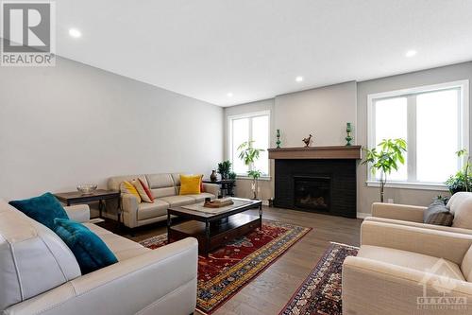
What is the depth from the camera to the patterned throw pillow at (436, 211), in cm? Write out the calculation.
Opposite edges: (423, 216), (453, 216)
Real size parallel to the image plane ≈ 26.5 cm
Size in pixels = 453 - 423 = 30 px
Focal length ≈ 220 px
Distance from the camera = focal length · real size / size in pixels = 220 · 26.5 / 30 = 194.3 cm
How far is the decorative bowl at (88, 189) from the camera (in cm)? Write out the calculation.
Opposite edges: (76, 189), (97, 188)
Real size parallel to the image plane ≈ 31.8 cm
Size in pixels = √((97 - 76)² + (189 - 188)²) = 21 px
Distance from the camera = focal length · real size / size in pixels = 220 · 31.8 / 21 = 333.1 cm
